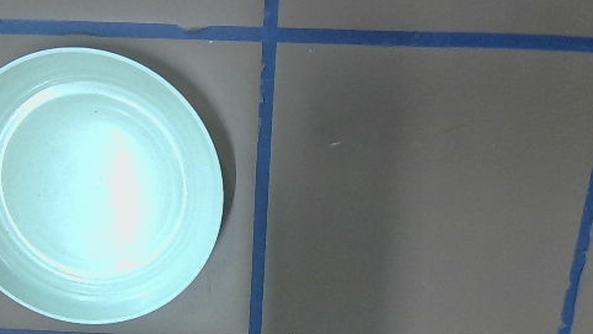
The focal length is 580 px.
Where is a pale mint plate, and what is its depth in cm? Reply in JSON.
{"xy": [84, 181], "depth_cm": 41.7}
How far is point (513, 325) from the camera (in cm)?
44.2
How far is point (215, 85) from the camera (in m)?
0.40
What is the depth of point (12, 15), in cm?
39.6
